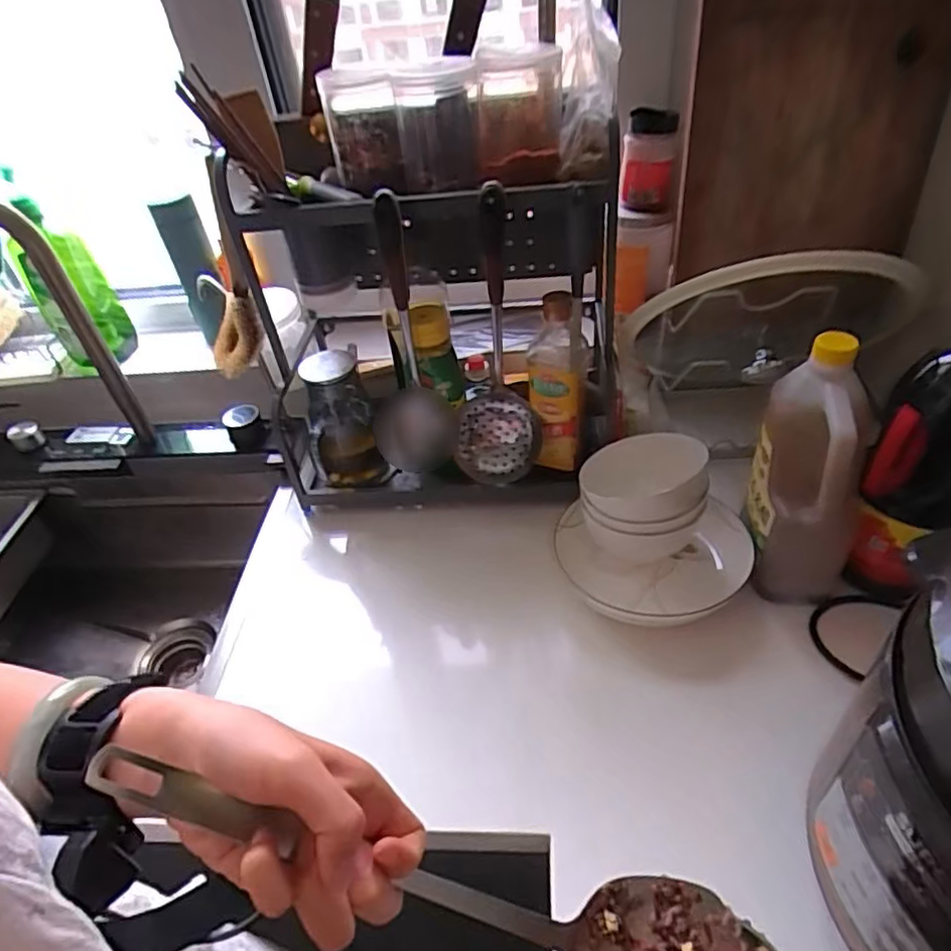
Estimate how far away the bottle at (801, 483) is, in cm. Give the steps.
Endpoints: (836, 329), (780, 603)
Actual size ≈ 27.1 cm
Size in pixels = √((836 − 780)² + (603 − 329)²) = 280 px
Focal length ≈ 640 px
Distance = focal length × actual size / size in pixels = 640 × 27.1 / 280 = 61.9 cm
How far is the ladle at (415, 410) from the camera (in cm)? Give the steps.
Endpoints: (394, 195), (397, 469)
Actual size ≈ 30.9 cm
Size in pixels = √((397 − 394)² + (469 − 195)²) = 274 px
Distance = focal length × actual size / size in pixels = 640 × 30.9 / 274 = 72.2 cm
